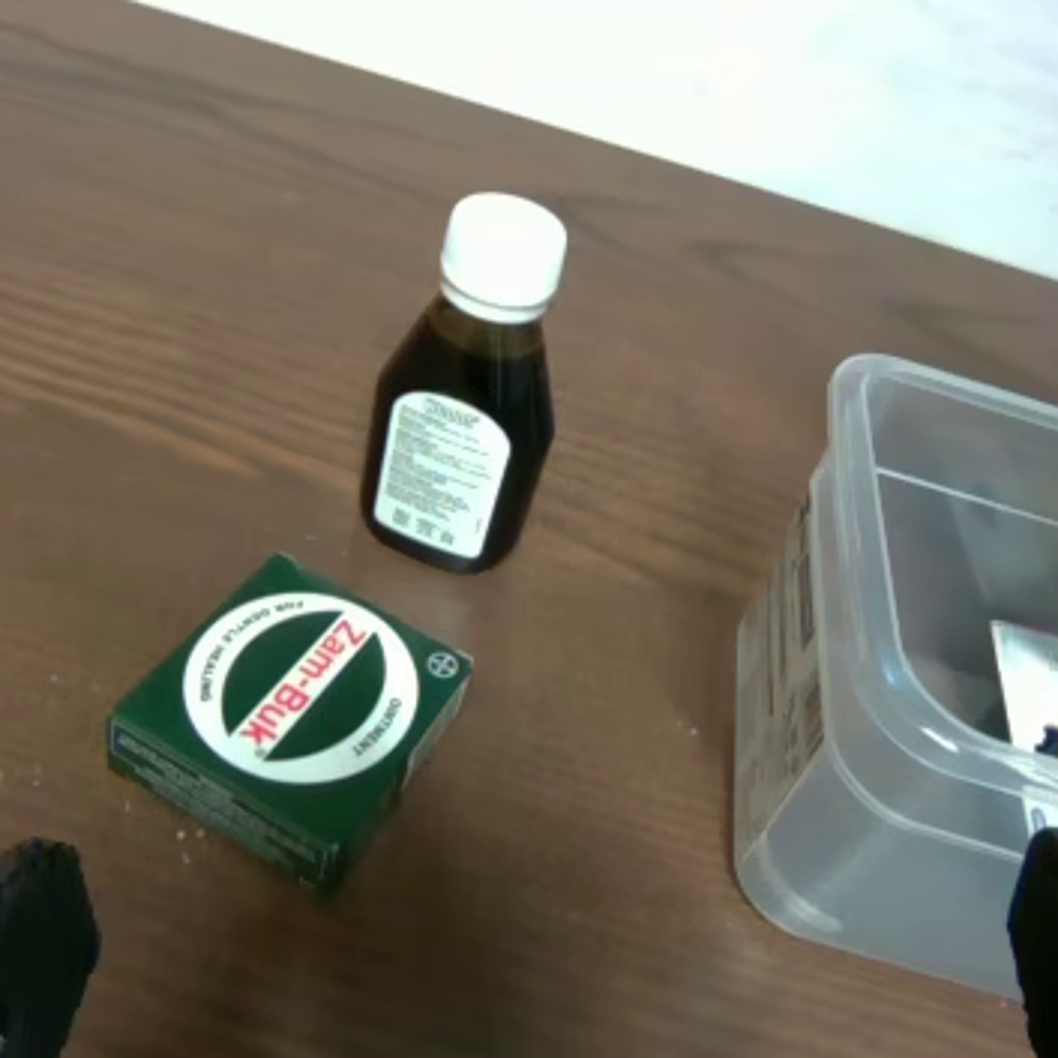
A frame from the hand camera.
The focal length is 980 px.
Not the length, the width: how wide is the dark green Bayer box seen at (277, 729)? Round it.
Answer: Somewhere near 6 cm.
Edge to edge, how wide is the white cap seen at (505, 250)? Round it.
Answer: I'd estimate 3 cm.
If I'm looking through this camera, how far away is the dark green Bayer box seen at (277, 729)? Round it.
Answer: Depth: 23 cm.
